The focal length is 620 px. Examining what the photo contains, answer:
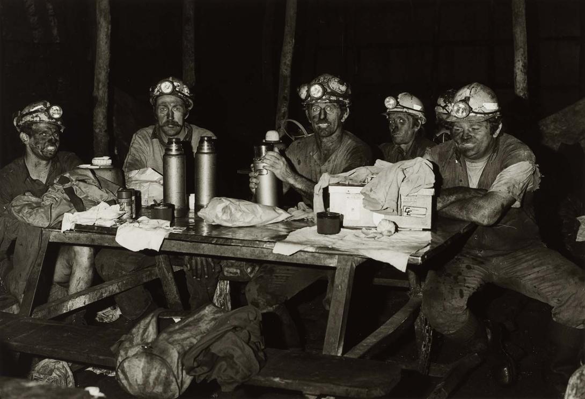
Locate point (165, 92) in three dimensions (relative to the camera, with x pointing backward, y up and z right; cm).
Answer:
(-500, 86, -103)

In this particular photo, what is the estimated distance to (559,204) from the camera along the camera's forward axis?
8000 millimetres

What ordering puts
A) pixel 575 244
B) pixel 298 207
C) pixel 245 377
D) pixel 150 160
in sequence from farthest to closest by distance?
pixel 575 244 → pixel 150 160 → pixel 298 207 → pixel 245 377

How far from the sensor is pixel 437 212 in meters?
4.00

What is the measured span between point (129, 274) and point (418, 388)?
225 cm

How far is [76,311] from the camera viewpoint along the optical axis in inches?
185

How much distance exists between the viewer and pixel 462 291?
3.99 m

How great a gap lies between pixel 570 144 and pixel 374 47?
5945mm

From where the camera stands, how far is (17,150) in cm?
780

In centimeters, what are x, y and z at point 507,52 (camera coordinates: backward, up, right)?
(-1186, 281, 411)

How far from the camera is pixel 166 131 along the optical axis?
511cm

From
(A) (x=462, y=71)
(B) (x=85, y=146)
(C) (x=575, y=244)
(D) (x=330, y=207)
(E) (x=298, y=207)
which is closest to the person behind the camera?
(D) (x=330, y=207)

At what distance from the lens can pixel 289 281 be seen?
13.9 ft

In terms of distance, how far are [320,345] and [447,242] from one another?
213 centimetres

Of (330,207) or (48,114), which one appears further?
(48,114)

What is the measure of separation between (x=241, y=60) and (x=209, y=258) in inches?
354

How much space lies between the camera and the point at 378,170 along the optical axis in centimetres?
381

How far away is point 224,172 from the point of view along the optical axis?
10414 mm

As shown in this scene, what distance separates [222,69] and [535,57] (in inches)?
237

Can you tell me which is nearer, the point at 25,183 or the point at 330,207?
the point at 330,207

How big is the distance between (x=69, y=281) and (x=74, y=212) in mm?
889

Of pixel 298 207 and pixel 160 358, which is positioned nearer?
pixel 160 358

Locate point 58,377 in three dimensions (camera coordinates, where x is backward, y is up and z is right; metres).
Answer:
(-4.01, -1.15, -1.51)
